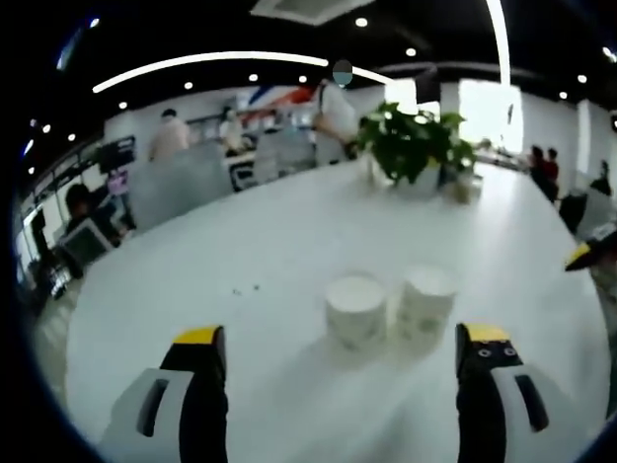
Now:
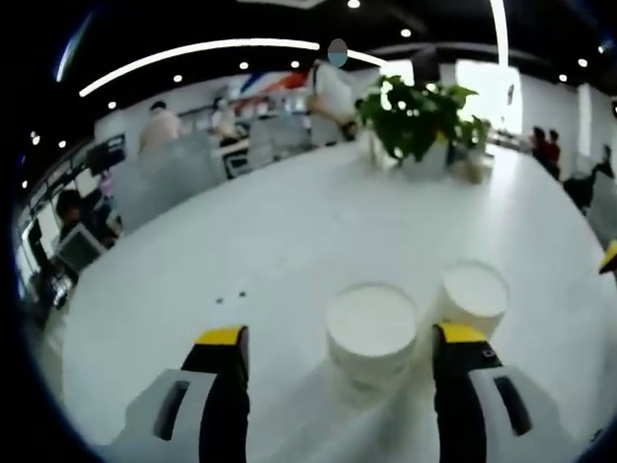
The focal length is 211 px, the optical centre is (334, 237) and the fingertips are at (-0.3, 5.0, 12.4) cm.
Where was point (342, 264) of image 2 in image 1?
[337, 269]
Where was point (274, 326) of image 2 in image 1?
[273, 317]
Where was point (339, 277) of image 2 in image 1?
[334, 279]
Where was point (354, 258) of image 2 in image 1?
[349, 264]
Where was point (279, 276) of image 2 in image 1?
[281, 279]
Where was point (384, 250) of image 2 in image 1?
[374, 259]
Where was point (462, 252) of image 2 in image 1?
[449, 264]
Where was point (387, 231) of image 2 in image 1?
[378, 244]
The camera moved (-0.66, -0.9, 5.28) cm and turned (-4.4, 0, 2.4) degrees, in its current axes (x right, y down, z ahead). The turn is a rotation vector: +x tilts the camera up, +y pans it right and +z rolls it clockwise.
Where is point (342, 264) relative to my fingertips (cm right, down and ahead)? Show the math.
In image 1: (337, 269)
Lens distortion: too large to triangulate
Estimated depth ≈ 27.3 cm
Right of the camera ≈ 0.9 cm
Down from the camera ≈ 3.4 cm
From the fingertips = (right, down, depth) − fingertips = (0.9, 3.4, 27.3) − (-0.3, 5.0, 12.4) = (1.2, -1.6, 14.9) cm
If I closed now, would that point be between the fingertips? no
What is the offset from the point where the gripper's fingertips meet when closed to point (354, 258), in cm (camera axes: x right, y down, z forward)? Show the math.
In image 1: (349, 264)
Lens distortion: too large to triangulate
Estimated depth ≈ 28.0 cm
Right of the camera = (x − centre x) × depth / focal length = (354 − 334) × 28.0 / 211 = 2.7 cm
Down from the camera = (y − centre y) × depth / focal length = (258 − 237) × 28.0 / 211 = 2.8 cm
From the fingertips = (right, down, depth) − fingertips = (2.7, 2.8, 28.0) − (-0.3, 5.0, 12.4) = (3.0, -2.2, 15.6) cm
If I closed now, would that point be between the fingertips? no
